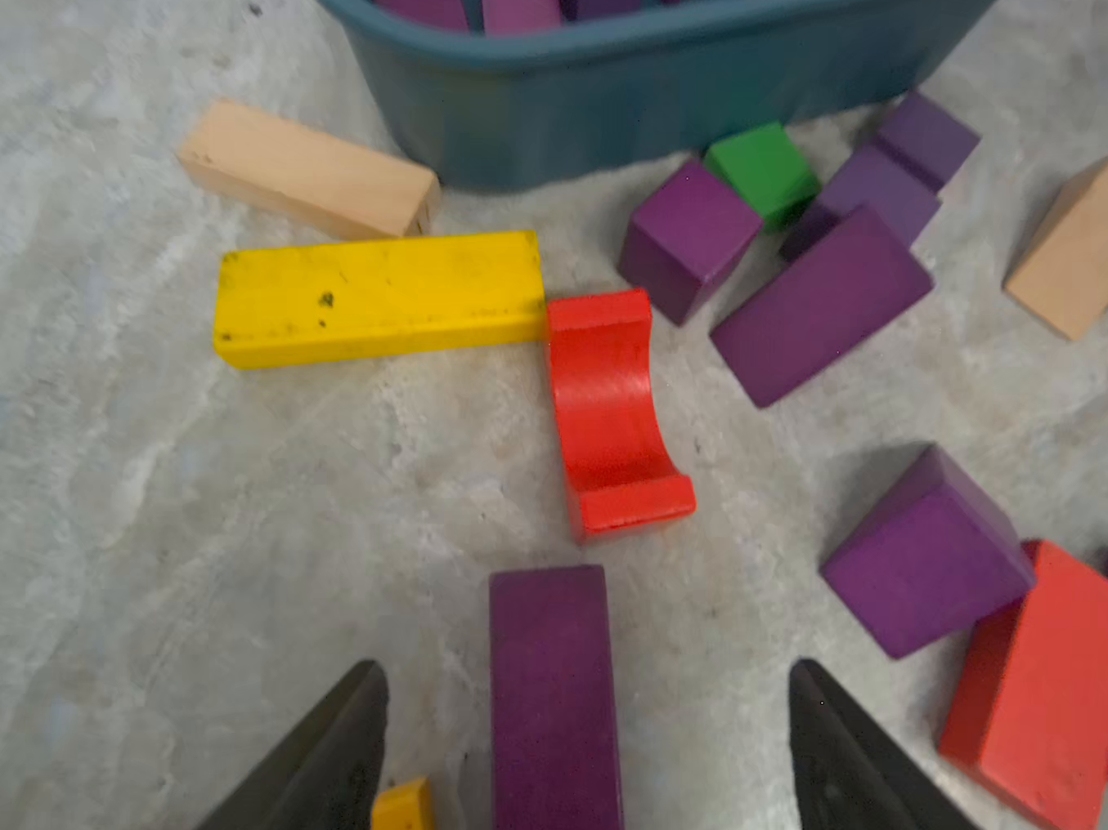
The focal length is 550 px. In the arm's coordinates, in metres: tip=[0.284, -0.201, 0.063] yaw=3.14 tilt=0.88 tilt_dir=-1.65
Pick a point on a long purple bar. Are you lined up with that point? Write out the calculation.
Long purple bar: at (553, 718)
Spot straight below the gripper: (578, 664)
Error right in the image ~ -0.005 m
Error up in the image ~ -0.010 m
Image right, in the arm's axes = (cos(yaw), sin(yaw)) = (cos(3.14), sin(3.14)) = (-1.000, 0.002)
Image up, in the arm's axes = (-sin(yaw), cos(yaw)) = (-0.002, -1.000)
Move = error right * image right + error up * image up = -0.005 * (-1.000, 0.002) + (-0.010) * (-0.002, -1.000) = (0.005, 0.010) m
Target = tip + move = (0.284, -0.201) + (0.005, 0.010) = (0.289, -0.191) m
Distance to move = sqrt(0.005**2 + 0.010**2) = 0.011 m
Lined up (within 0.02 m)? 0.011 < 0.02, so yes
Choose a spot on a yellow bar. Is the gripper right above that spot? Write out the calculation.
Yellow bar: at (377, 300)
Spot straight below the gripper: (578, 664)
Error right in the image ~ -0.056 m
Error up in the image ~ 0.086 m
Image right, in the arm's axes = (cos(yaw), sin(yaw)) = (cos(3.14), sin(3.14)) = (-1.000, 0.002)
Image up, in the arm's axes = (-sin(yaw), cos(yaw)) = (-0.002, -1.000)
Move = error right * image right + error up * image up = -0.056 * (-1.000, 0.002) + 0.086 * (-0.002, -1.000) = (0.056, -0.086) m
Target = tip + move = (0.284, -0.201) + (0.056, -0.086) = (0.340, -0.287) m
Distance to move = sqrt(0.056**2 + (-0.086)**2) = 0.103 m
Lined up (within 0.02 m)? 0.103 >= 0.02, so no
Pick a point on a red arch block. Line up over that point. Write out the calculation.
Red arch block: at (610, 414)
Spot straight below the gripper: (578, 664)
Error right in the image ~ 0.009 m
Error up in the image ~ 0.057 m
Image right, in the arm's axes = (cos(yaw), sin(yaw)) = (cos(3.14), sin(3.14)) = (-1.000, 0.002)
Image up, in the arm's axes = (-sin(yaw), cos(yaw)) = (-0.002, -1.000)
Move = error right * image right + error up * image up = 0.009 * (-1.000, 0.002) + 0.057 * (-0.002, -1.000) = (-0.009, -0.057) m
Target = tip + move = (0.284, -0.201) + (-0.009, -0.057) = (0.275, -0.258) m
Distance to move = sqrt((-0.009)**2 + (-0.057)**2) = 0.058 m
Lined up before moving (within 0.02 m)? 0.058 >= 0.02, so no
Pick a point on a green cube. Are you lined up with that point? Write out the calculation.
Green cube: at (763, 171)
Spot straight below the gripper: (578, 664)
Error right in the image ~ 0.061 m
Error up in the image ~ 0.136 m
Image right, in the arm's axes = (cos(yaw), sin(yaw)) = (cos(3.14), sin(3.14)) = (-1.000, 0.002)
Image up, in the arm's axes = (-sin(yaw), cos(yaw)) = (-0.002, -1.000)
Move = error right * image right + error up * image up = 0.061 * (-1.000, 0.002) + 0.136 * (-0.002, -1.000) = (-0.061, -0.136) m
Target = tip + move = (0.284, -0.201) + (-0.061, -0.136) = (0.223, -0.337) m
Distance to move = sqrt((-0.061)**2 + (-0.136)**2) = 0.149 m
Lined up (within 0.02 m)? 0.149 >= 0.02, so no
